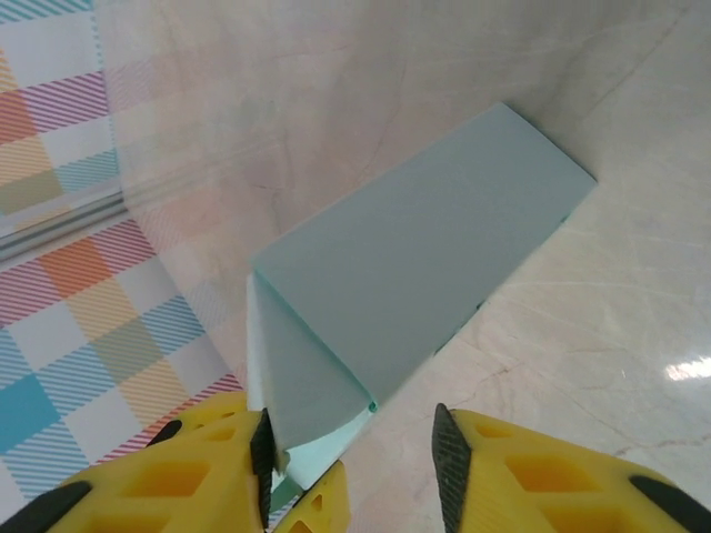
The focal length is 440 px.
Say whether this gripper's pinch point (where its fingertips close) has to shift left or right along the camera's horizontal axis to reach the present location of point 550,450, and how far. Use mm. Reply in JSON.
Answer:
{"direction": "right", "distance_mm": 31}

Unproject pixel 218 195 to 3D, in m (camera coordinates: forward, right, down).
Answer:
(0.387, -0.117, -0.064)

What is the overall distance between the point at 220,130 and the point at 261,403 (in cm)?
27.9

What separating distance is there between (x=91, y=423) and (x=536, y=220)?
31.35 inches

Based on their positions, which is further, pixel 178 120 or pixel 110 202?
pixel 110 202

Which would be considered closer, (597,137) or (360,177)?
(597,137)

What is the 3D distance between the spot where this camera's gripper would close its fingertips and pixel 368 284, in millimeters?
32

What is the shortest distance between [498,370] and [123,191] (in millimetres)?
697

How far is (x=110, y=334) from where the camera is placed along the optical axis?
2.475 ft

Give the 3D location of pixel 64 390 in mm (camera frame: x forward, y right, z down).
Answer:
(703, -464, 199)

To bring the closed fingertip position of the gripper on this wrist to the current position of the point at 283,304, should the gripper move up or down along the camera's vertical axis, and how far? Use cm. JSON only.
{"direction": "up", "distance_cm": 2.7}

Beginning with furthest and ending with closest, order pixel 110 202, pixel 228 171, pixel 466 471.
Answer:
pixel 110 202 > pixel 228 171 > pixel 466 471

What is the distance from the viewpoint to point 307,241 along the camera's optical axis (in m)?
0.10

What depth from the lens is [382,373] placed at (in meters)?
0.09

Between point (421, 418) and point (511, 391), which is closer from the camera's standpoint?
point (511, 391)

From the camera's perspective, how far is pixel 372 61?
0.18 m

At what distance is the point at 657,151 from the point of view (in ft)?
0.38

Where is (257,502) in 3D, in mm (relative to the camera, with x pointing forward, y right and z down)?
(76, -16, 41)

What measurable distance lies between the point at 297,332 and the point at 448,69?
11.4 centimetres

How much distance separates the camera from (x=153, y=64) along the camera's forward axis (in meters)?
0.36

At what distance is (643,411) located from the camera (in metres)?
0.16

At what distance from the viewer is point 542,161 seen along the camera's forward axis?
131mm

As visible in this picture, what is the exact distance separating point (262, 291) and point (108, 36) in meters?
0.44

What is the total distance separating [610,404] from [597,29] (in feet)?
0.44

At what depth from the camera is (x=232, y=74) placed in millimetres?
267

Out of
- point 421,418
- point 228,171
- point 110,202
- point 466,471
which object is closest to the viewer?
point 466,471

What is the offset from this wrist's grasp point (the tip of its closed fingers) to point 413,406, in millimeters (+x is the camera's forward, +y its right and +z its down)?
(204, 42, 60)
